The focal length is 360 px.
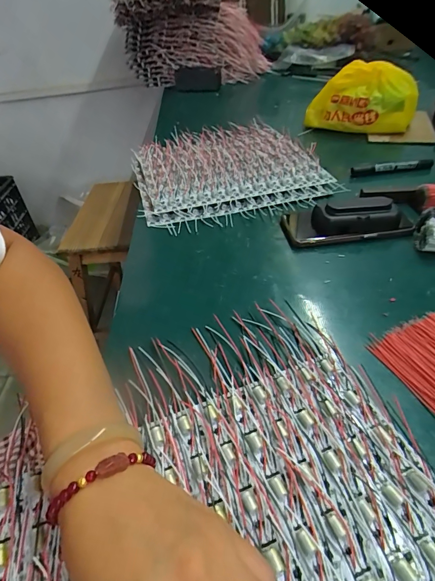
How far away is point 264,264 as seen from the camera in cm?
43.9

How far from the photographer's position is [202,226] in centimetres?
51.0

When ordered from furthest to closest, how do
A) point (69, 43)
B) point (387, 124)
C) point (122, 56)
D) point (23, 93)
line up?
point (23, 93)
point (69, 43)
point (122, 56)
point (387, 124)

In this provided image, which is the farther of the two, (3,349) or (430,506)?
(3,349)

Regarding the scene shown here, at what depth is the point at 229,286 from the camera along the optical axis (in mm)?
408

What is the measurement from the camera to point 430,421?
28.3 centimetres

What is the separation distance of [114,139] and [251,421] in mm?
1243

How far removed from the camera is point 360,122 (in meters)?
0.693

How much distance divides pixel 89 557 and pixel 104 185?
107.0 centimetres

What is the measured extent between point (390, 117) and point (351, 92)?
0.088 meters

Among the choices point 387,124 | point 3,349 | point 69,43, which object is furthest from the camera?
point 69,43

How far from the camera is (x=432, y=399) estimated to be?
29.5 centimetres

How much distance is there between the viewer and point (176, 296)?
0.400 m

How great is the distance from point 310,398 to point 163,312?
6.81 inches

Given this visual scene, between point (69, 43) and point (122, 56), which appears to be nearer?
point (122, 56)

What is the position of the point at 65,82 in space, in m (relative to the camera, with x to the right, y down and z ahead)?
(-0.535, -0.730, 1.251)

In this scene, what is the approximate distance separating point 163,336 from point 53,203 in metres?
1.353

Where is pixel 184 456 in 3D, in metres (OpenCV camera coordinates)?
(-0.025, 0.126, 0.270)

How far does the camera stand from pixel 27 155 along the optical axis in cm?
141.0

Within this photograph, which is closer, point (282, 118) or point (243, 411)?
point (243, 411)

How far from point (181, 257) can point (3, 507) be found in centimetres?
30.3

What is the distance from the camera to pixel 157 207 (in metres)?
0.527

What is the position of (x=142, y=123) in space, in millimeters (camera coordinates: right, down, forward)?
(-252, -558, 1188)
